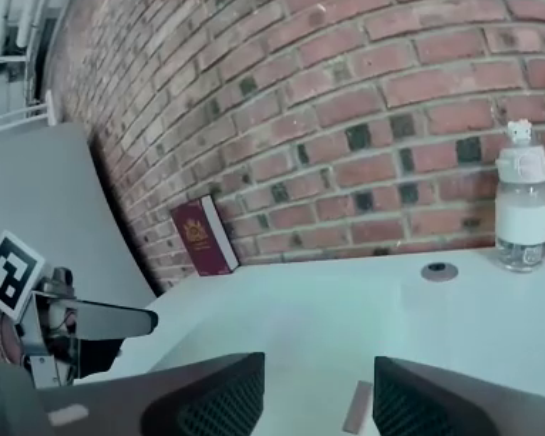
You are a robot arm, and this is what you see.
Input: At what distance from the camera does the spot at pixel (431, 154) appear in cm? Number only.
Output: 29
Input: Work out how much farther the spot at pixel (177, 338) lies from the camera than the folder at (286, 362) does. (Unit: cm) Number only.
Output: 15
Input: Estimate how far from the lens the spot at pixel (282, 121) is. (Unit: cm) Number only.
Output: 41
Input: Would you say the spot at pixel (226, 63) sits under 90 centimetres away from the camera? Answer yes or no.
Output: yes
Input: Length of the straight line joining the folder at (286, 362) and the spot at pixel (282, 121) in cm? Number only.
Output: 41
Input: Do you think the spot at pixel (279, 398) or the spot at pixel (393, 244) is closer to the camera?
Output: spot at pixel (279, 398)
Input: Quick check: how far is the spot at pixel (177, 338) from the spot at pixel (279, 398) in cm? Number only.
Output: 28
